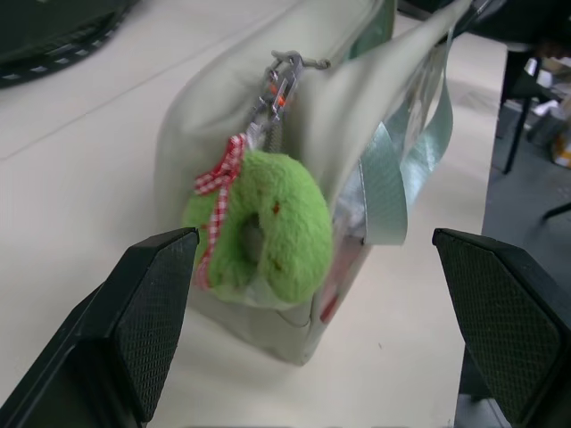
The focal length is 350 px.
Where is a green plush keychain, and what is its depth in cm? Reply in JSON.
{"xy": [268, 186], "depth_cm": 11.0}
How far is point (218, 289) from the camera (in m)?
0.129
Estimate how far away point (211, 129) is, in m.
0.127
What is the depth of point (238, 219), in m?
0.122
